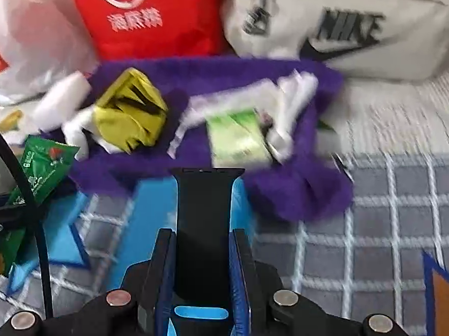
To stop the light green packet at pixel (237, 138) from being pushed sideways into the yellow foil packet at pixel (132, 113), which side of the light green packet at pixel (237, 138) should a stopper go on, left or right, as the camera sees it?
Left.

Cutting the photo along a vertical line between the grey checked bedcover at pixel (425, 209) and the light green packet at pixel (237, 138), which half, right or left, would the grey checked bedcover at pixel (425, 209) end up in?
Right.

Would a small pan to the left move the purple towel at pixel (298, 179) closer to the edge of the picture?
Yes.

